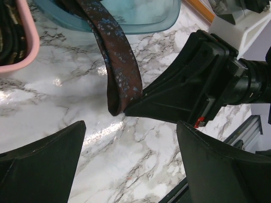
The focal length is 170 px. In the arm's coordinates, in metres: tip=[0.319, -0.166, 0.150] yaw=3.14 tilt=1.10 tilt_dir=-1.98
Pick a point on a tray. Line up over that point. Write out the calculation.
Tray: pixel (32, 46)
Going straight down, the gripper lands at: (79, 121)
Gap right in the image ~ -0.073 m
Gap up in the image ~ 0.071 m
Image right, in the arm's axes = (cos(yaw), sin(yaw)) = (cos(3.14), sin(3.14)) = (-1.000, 0.002)
Image up, in the arm's axes = (-sin(yaw), cos(yaw)) = (-0.002, -1.000)
Move = gap right * image right + gap up * image up = -0.073 * (-1.000, 0.002) + 0.071 * (-0.002, -1.000) = (0.073, -0.071) m
Goal = tip + move = (0.319, -0.166) + (0.073, -0.071) = (0.392, -0.237) m
Distance to move = sqrt(0.073**2 + (-0.071)**2) = 0.102 m
Already lined up (within 0.02 m)? 0.102 >= 0.02, so no
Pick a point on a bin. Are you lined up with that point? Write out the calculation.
Bin: pixel (144, 17)
Going straight down, the gripper lands at: (79, 121)
Gap right in the image ~ 0.126 m
Gap up in the image ~ 0.212 m
Image right, in the arm's axes = (cos(yaw), sin(yaw)) = (cos(3.14), sin(3.14)) = (-1.000, 0.002)
Image up, in the arm's axes = (-sin(yaw), cos(yaw)) = (-0.002, -1.000)
Move = gap right * image right + gap up * image up = 0.126 * (-1.000, 0.002) + 0.212 * (-0.002, -1.000) = (-0.126, -0.212) m
Goal = tip + move = (0.319, -0.166) + (-0.126, -0.212) = (0.193, -0.378) m
Distance to move = sqrt((-0.126)**2 + (-0.212)**2) = 0.247 m
Lined up (within 0.02 m)? 0.247 >= 0.02, so no
